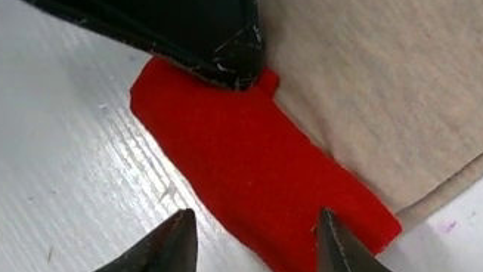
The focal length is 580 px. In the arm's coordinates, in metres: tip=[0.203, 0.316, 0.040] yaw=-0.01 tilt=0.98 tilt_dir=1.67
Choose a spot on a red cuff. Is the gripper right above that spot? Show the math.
Red cuff: at (254, 169)
Spot straight below the gripper: (261, 226)
Offset right in the image ≈ -0.002 m
Offset up in the image ≈ 0.016 m
Image right, in the arm's axes = (cos(yaw), sin(yaw)) = (cos(-0.01), sin(-0.01)) = (1.000, -0.010)
Image up, in the arm's axes = (-sin(yaw), cos(yaw)) = (0.010, 1.000)
Move = offset right × image right + offset up × image up = -0.002 × (1.000, -0.010) + 0.016 × (0.010, 1.000) = (-0.002, 0.016) m
Goal = tip + move = (0.203, 0.316) + (-0.002, 0.016) = (0.201, 0.332) m
Length of the move = √((-0.002)² + 0.016²) = 0.016 m
Lined up (within 0.02 m)? 0.016 < 0.02, so yes
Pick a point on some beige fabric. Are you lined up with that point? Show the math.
Beige fabric: at (461, 11)
Spot straight below the gripper: (261, 226)
Offset right in the image ≈ 0.056 m
Offset up in the image ≈ 0.064 m
Image right, in the arm's axes = (cos(yaw), sin(yaw)) = (cos(-0.01), sin(-0.01)) = (1.000, -0.010)
Image up, in the arm's axes = (-sin(yaw), cos(yaw)) = (0.010, 1.000)
Move = offset right × image right + offset up × image up = 0.056 × (1.000, -0.010) + 0.064 × (0.010, 1.000) = (0.057, 0.063) m
Goal = tip + move = (0.203, 0.316) + (0.057, 0.063) = (0.260, 0.379) m
Length of the move = √(0.057² + 0.063²) = 0.085 m
Lined up (within 0.02 m)? 0.085 ≥ 0.02, so no
